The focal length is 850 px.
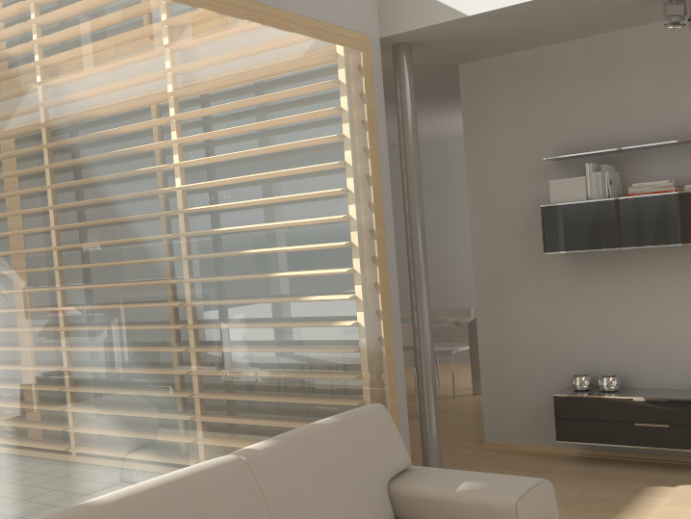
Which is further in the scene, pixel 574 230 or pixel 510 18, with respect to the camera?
pixel 574 230

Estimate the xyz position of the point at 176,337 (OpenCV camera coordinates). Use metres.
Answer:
(-0.72, 0.33, 3.60)

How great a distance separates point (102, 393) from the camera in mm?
3265

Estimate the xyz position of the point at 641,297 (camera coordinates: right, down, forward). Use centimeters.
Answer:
(186, 24, 537)

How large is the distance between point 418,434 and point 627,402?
192cm

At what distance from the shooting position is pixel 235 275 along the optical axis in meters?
3.93

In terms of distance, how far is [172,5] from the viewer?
12.2 feet

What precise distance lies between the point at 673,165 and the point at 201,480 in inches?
150

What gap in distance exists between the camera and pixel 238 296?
393 cm

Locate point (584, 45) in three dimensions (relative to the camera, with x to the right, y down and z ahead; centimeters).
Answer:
(152, -136, 550)

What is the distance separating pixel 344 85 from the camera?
474cm

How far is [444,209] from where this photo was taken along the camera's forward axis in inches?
409

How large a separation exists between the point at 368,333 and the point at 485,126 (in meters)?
1.92

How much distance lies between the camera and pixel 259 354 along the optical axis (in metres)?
4.03

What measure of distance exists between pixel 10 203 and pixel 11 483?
3.20ft

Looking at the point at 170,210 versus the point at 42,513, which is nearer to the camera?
the point at 42,513

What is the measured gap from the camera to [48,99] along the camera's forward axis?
3154 mm

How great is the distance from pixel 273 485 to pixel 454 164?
7926mm

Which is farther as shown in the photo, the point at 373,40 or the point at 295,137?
the point at 373,40

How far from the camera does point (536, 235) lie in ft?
18.8

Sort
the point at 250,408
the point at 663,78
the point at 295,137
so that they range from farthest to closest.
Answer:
the point at 663,78, the point at 295,137, the point at 250,408

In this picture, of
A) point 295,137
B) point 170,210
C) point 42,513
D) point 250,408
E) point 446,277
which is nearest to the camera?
point 42,513

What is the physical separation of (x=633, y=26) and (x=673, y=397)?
2.26 meters
